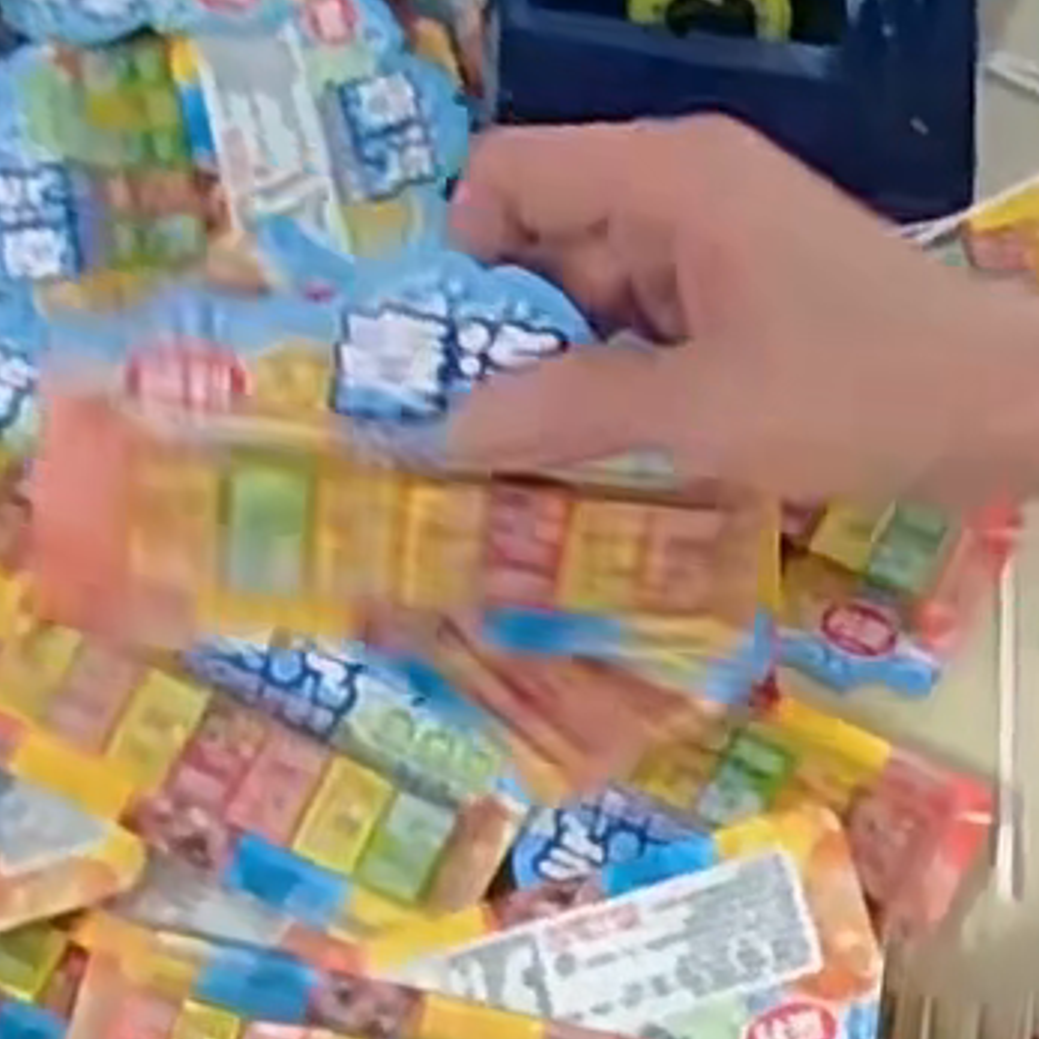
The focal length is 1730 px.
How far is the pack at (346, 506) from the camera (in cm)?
33.9
